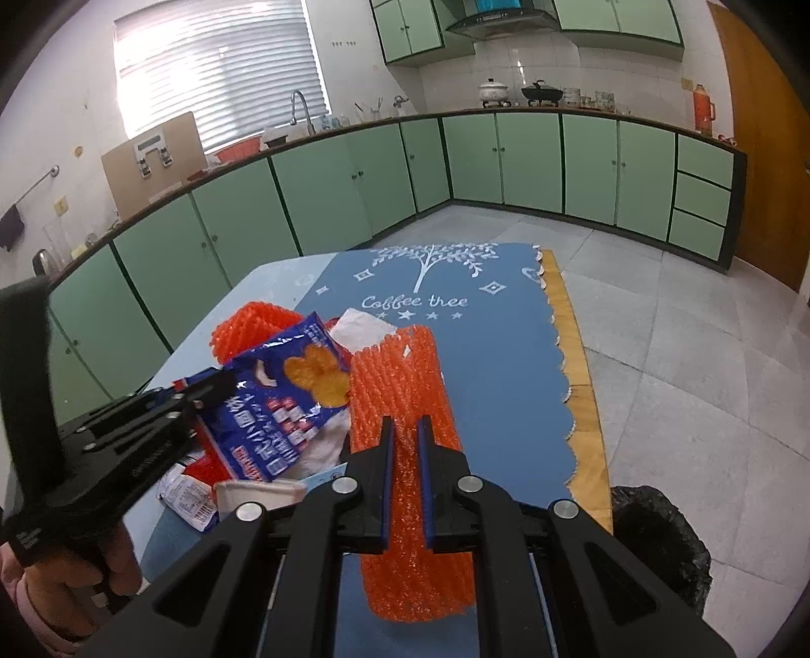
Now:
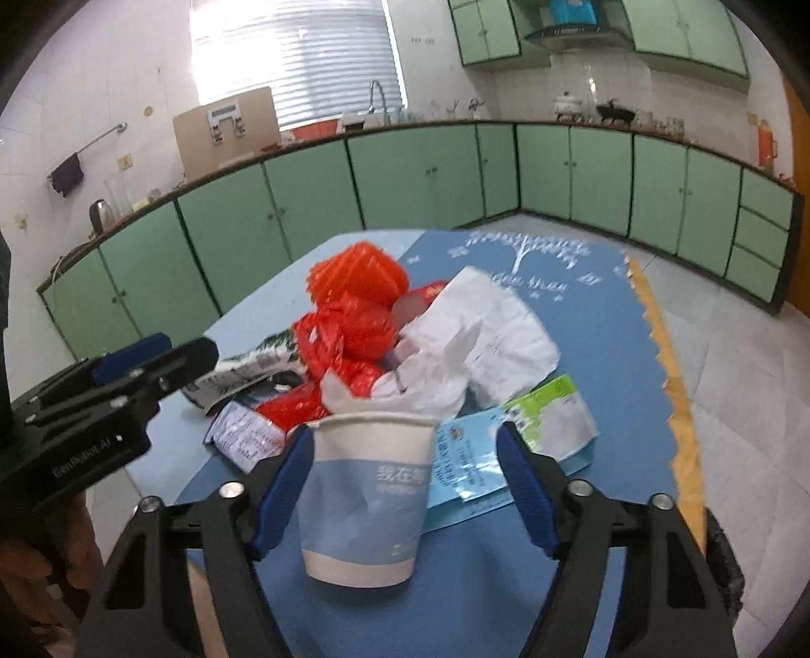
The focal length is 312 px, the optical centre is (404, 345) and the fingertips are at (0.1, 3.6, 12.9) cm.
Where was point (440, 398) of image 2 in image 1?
[317, 451]
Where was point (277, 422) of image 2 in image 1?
[202, 479]
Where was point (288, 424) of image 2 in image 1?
[209, 482]
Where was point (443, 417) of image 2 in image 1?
[322, 466]
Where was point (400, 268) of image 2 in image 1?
[295, 314]
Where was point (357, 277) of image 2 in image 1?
[249, 337]
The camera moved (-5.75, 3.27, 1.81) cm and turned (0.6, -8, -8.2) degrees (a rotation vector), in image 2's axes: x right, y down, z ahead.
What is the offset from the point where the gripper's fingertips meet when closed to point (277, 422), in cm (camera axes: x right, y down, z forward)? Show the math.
Same point in image 1: (202, 479)
Lens distortion: too large to triangulate
Depth by eye ≈ 18.3 cm
Right of the camera ≈ -8.1 cm
Down from the camera ≈ 4.9 cm
Offset = (right, down, depth) - fingertips = (-8.1, 4.9, 18.3) - (0.1, 3.6, 12.9) = (-8.2, 1.3, 5.4) cm
Between the fingers? no
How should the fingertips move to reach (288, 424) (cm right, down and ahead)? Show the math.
Same point in image 1: (209, 482)
Lens distortion: too large to triangulate
Depth by eye ≈ 18.2 cm
Right of the camera ≈ -7.3 cm
Down from the camera ≈ 5.0 cm
Offset = (right, down, depth) - fingertips = (-7.3, 5.0, 18.2) - (0.1, 3.6, 12.9) = (-7.4, 1.4, 5.3) cm
Between the fingers? no
